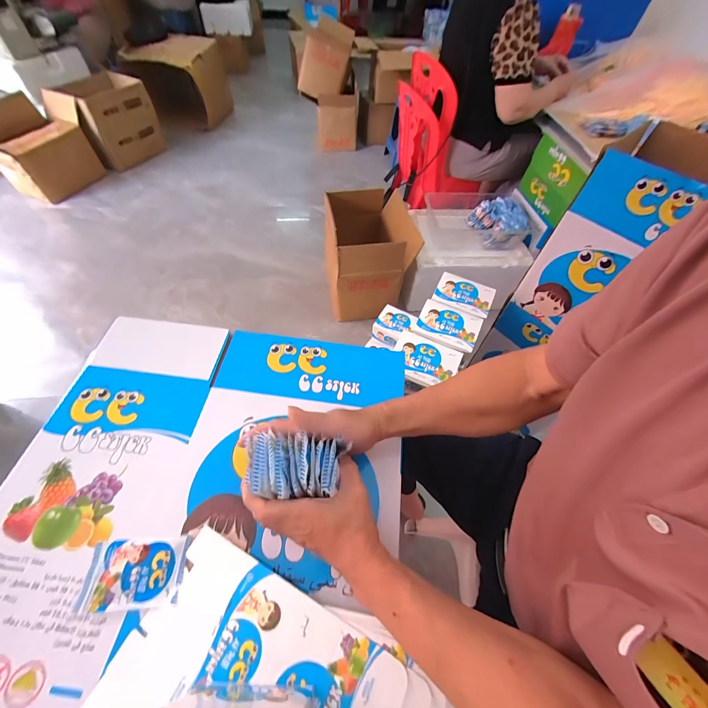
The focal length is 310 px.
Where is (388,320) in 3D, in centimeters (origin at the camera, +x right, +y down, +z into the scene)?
(10.9, -10.5, 99.0)

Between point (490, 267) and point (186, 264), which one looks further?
point (186, 264)

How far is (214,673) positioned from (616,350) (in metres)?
0.456

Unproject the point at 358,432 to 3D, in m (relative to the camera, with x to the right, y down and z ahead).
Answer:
(0.005, 0.090, 0.356)

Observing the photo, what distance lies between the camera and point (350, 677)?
0.290 metres

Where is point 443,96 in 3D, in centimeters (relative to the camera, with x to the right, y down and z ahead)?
(30.6, -87.6, 106.3)

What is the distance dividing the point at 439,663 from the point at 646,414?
25.4 cm

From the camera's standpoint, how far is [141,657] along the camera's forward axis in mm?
305

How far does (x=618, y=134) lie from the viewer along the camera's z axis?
1029 mm

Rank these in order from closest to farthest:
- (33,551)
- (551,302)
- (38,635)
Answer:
1. (38,635)
2. (33,551)
3. (551,302)

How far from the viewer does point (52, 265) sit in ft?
4.846

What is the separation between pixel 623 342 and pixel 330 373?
36.4 centimetres

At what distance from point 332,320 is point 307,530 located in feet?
3.364

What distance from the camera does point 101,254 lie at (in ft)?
5.168

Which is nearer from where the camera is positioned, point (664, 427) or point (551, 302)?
point (664, 427)

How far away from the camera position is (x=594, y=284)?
0.639 m

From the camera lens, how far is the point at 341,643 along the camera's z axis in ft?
0.995

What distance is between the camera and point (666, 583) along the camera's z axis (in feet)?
0.621

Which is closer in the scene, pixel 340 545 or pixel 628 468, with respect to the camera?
pixel 628 468

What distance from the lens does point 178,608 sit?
0.325 m

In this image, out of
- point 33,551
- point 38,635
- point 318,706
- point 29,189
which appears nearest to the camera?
point 318,706

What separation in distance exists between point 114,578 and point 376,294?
3.499 feet

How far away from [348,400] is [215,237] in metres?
1.519
